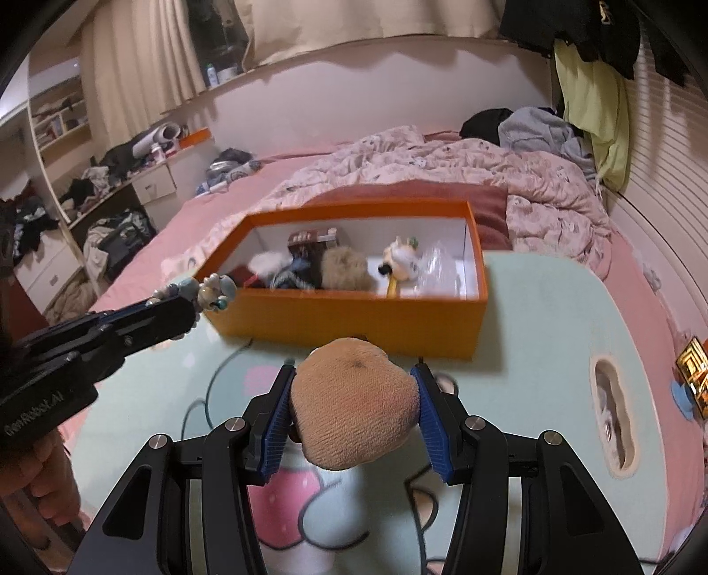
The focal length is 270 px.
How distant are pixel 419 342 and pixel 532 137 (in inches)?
41.54

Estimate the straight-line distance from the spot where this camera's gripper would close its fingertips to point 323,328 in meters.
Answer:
0.07

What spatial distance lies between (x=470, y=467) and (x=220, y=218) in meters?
1.05

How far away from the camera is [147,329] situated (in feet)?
0.32

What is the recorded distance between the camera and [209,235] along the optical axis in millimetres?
598

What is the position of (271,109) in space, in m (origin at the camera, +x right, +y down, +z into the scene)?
(-0.426, -1.004, 1.120)

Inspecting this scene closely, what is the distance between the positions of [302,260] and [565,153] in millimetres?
1024

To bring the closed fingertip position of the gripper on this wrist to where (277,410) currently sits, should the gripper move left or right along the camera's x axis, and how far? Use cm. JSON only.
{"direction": "left", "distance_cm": 2.7}

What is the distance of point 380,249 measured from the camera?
0.28m

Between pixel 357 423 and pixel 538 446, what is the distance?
0.202ft

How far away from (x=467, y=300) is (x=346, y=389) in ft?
0.29

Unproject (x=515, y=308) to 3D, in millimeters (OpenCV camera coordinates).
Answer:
(145, 6, 214)

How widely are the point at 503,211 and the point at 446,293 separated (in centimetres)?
24.7

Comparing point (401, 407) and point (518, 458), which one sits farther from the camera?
point (401, 407)

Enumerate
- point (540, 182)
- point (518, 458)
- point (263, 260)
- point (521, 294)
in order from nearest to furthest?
point (518, 458), point (521, 294), point (263, 260), point (540, 182)

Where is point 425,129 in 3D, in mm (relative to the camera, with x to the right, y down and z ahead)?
(341, -813, 1075)

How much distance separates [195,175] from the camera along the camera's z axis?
3.934ft

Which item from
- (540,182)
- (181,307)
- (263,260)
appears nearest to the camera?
(181,307)

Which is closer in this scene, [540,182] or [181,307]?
[181,307]

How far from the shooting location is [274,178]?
3.571 feet

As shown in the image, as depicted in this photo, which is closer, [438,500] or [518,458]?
[518,458]

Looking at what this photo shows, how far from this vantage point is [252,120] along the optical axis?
117.7 cm

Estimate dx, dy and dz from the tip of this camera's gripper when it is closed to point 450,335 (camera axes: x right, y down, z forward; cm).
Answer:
(6.2, -1.4, 4.1)

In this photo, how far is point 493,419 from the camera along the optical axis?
152mm

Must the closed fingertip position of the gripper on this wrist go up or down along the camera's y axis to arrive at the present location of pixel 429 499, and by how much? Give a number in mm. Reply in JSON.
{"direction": "down", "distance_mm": 80}

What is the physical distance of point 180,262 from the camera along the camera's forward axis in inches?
15.20

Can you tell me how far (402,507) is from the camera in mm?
125
